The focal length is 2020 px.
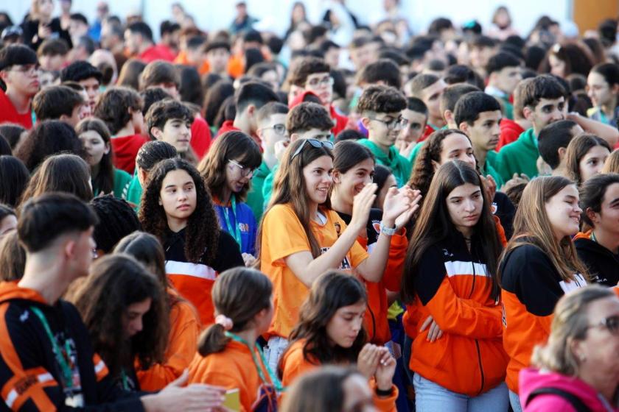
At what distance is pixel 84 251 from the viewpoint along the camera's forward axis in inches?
278

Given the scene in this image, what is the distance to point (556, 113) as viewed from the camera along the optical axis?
627 inches

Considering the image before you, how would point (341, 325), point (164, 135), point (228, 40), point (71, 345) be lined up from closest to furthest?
point (71, 345), point (341, 325), point (164, 135), point (228, 40)

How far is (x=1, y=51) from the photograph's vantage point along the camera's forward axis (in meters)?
17.3

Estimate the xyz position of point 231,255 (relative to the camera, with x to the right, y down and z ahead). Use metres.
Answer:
(-0.39, 0.25, 10.15)

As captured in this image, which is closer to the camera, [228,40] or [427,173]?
[427,173]

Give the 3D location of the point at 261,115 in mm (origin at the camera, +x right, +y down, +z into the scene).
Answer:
(-355, -679, 15080)

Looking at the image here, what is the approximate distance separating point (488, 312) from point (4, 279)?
308 cm

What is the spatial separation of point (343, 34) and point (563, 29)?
13.9 ft

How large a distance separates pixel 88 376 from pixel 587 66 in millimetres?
17936

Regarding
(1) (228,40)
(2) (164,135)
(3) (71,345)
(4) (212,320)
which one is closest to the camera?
(3) (71,345)

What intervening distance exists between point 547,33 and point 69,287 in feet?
92.9

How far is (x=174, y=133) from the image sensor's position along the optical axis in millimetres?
14044

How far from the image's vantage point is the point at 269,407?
8.02m

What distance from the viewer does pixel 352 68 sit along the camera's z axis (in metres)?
31.8

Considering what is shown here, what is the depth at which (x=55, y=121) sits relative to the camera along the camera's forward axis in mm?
12875

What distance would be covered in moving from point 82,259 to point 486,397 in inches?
152

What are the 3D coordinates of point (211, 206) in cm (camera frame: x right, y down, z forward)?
(-50, 0, 1035)

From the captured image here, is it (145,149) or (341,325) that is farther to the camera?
(145,149)

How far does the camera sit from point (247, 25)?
39777mm

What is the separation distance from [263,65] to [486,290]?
13867 mm

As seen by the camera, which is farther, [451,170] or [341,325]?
[451,170]

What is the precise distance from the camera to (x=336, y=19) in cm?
4018
